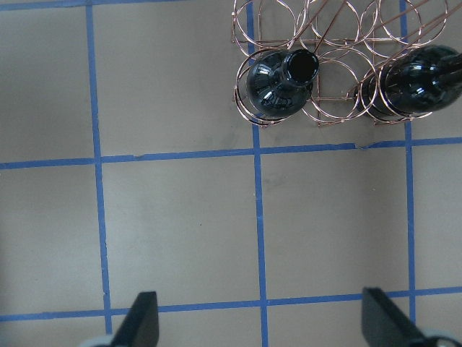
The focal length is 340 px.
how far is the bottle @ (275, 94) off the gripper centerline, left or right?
Best guess: 0.031 metres to the right.
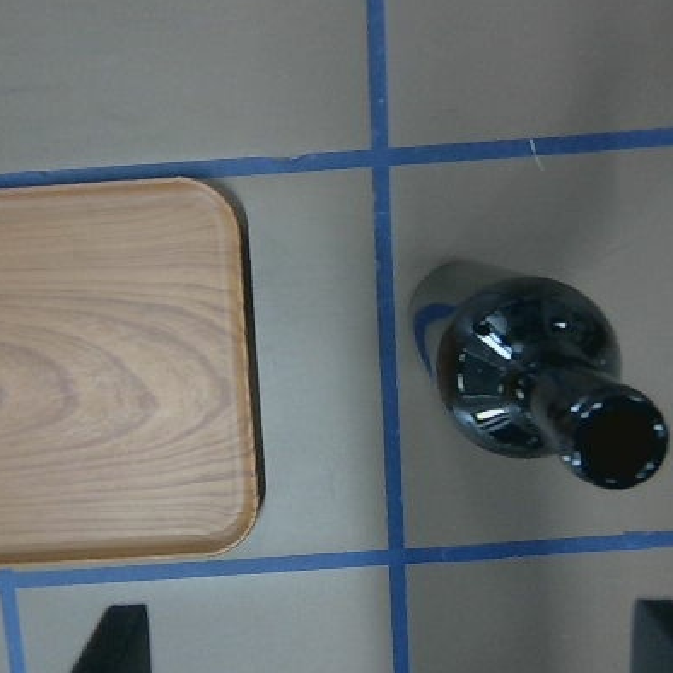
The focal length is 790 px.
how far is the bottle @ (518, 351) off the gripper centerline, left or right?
Best guess: 0.058 metres to the right.
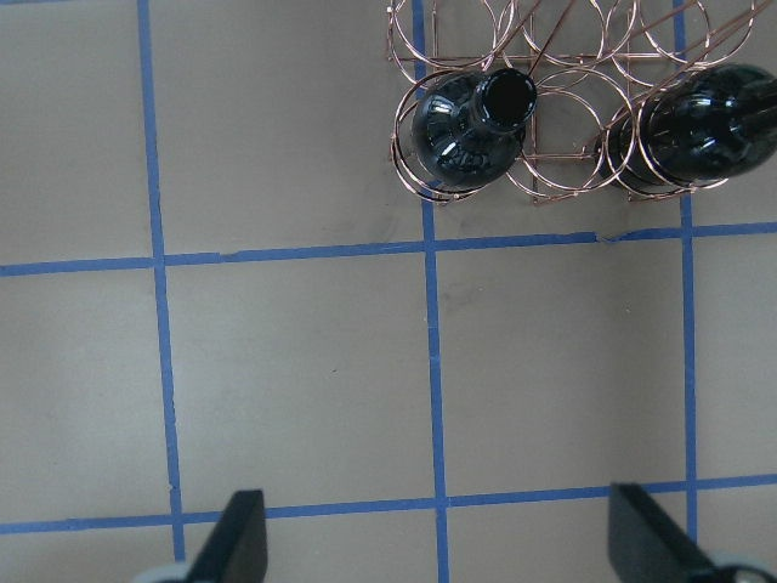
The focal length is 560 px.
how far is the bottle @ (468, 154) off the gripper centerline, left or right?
Best guess: 0.033 metres to the right.
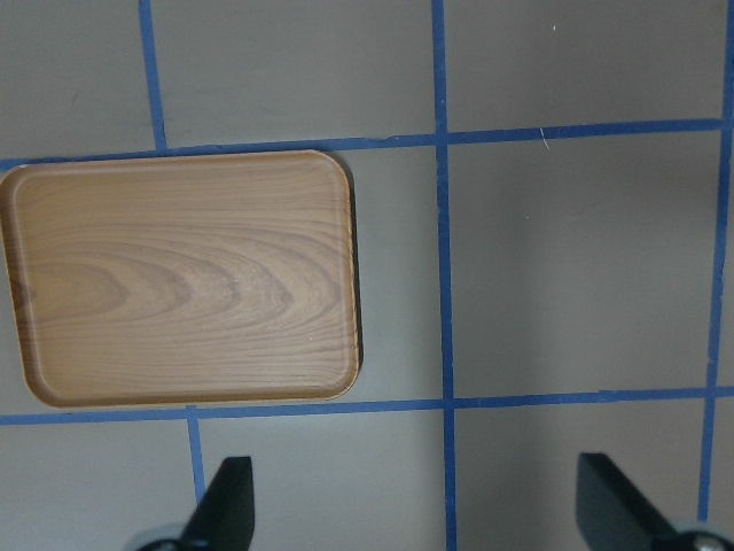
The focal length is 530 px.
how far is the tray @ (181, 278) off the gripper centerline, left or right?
Best guess: 0.186 metres to the left.
